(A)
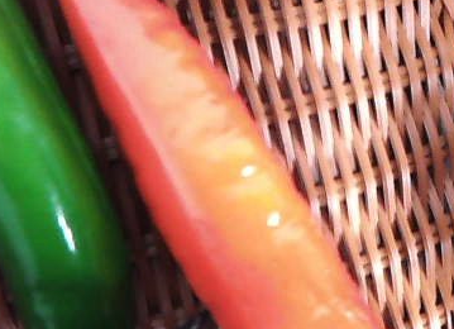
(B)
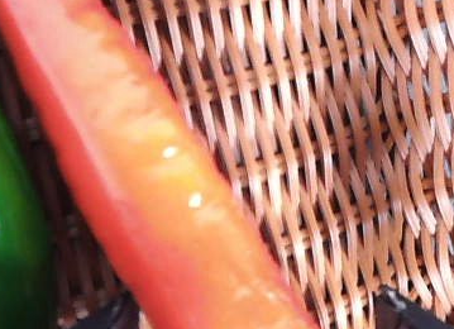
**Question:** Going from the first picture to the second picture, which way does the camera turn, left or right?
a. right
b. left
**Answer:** a. right

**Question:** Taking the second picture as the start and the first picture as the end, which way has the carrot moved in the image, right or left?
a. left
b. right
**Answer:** b. right

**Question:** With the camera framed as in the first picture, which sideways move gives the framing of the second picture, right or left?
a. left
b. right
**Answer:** b. right

